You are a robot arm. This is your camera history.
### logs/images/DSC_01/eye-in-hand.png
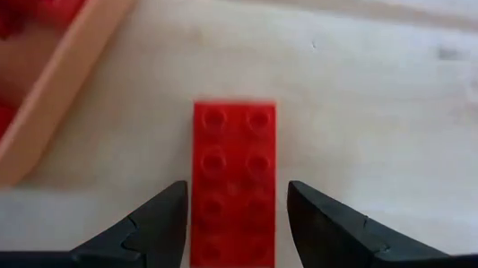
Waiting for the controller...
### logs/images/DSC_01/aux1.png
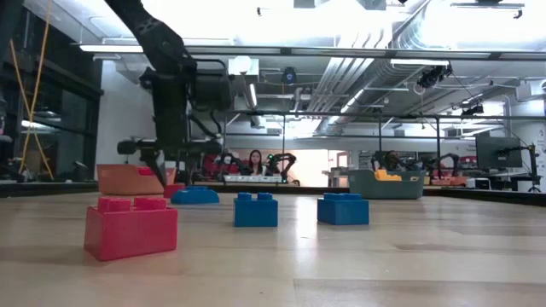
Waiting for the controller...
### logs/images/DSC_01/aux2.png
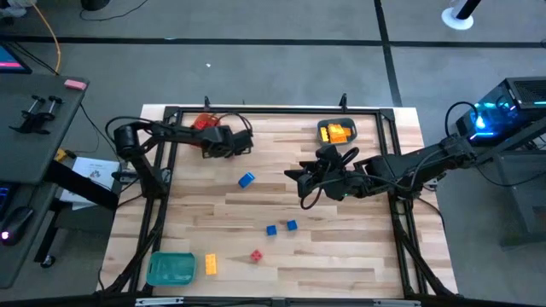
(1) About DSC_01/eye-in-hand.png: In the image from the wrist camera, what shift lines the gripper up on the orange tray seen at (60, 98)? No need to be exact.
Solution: 7 cm left, 3 cm up
